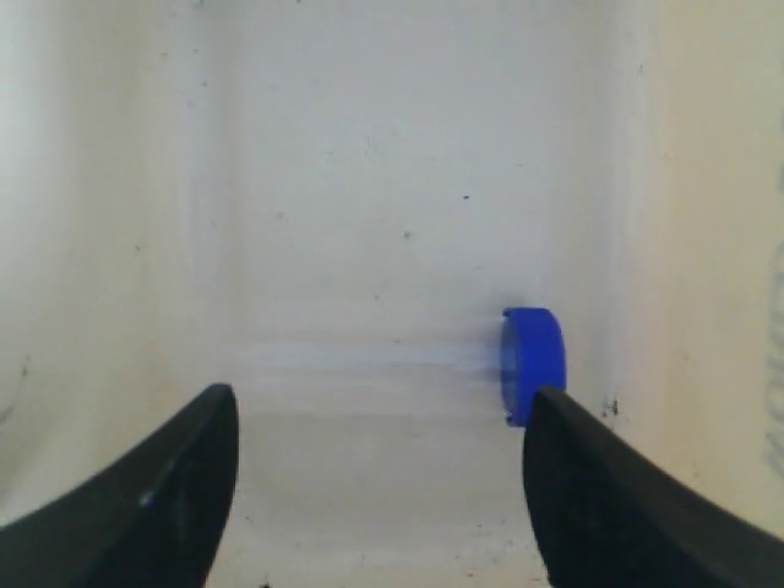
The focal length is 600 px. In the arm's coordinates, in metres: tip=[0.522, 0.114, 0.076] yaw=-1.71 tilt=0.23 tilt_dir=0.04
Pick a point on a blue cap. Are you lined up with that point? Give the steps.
Blue cap: pixel (532, 342)
Spot straight below the gripper: (393, 342)
Offset right in the picture ≈ 0.038 m
Offset up in the picture ≈ 0.006 m
Picture right, in the arm's axes = (cos(yaw), sin(yaw)) = (cos(-1.71), sin(-1.71)) = (-0.139, -0.990)
Picture up, in the arm's axes = (-sin(yaw), cos(yaw)) = (0.990, -0.139)
Move = offset right × picture right + offset up × picture up = 0.038 × (-0.139, -0.990) + 0.006 × (0.990, -0.139) = (0.001, -0.038) m
Target = tip + move = (0.522, 0.114) + (0.001, -0.038) = (0.523, 0.076) m
Distance to move = √(0.001² + (-0.038)²) = 0.038 m
Lined up (within 0.02 m)? 0.038 ≥ 0.02, so no
